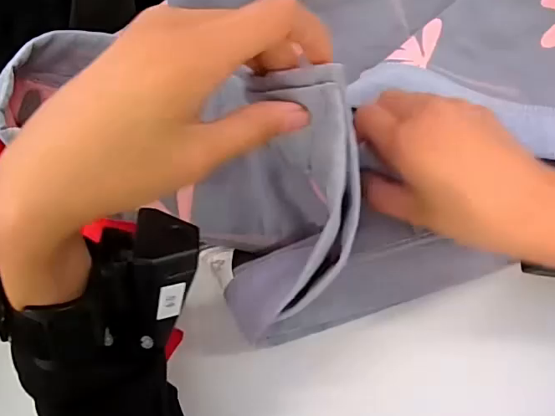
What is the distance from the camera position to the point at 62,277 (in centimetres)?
18.2

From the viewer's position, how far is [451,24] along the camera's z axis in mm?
314

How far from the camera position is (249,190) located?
0.29 meters

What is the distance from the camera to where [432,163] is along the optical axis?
0.23m

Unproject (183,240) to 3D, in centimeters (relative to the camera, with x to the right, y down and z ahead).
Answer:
(-4.1, 1.4, 22.0)

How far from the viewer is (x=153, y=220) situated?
22.2 cm

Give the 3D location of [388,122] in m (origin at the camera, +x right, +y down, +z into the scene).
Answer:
(0.057, -0.044, 0.257)

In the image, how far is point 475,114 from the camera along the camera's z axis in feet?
0.80

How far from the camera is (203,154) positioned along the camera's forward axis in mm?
175

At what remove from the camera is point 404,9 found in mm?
333

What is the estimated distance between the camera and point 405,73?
0.30 m
